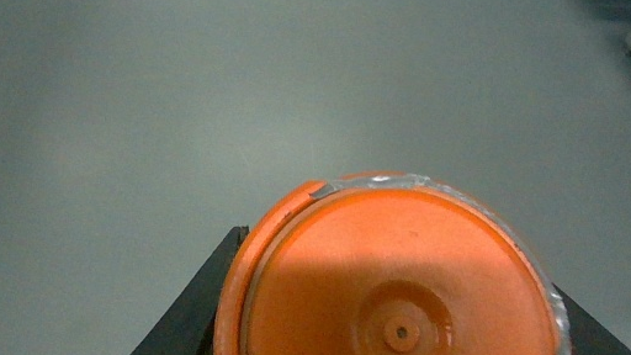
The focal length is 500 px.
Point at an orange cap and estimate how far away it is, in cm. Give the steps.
Pixel: (381, 297)
Opposite edges: (222, 297), (558, 297)
Size in the image = 558 - 222 = 336 px
True size: about 4.5 cm
Depth = focal length * true size / size in the image = 500 * 4.5 / 336 = 6.7 cm
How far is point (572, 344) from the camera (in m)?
0.06
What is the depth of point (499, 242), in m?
0.07
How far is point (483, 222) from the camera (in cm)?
6.8
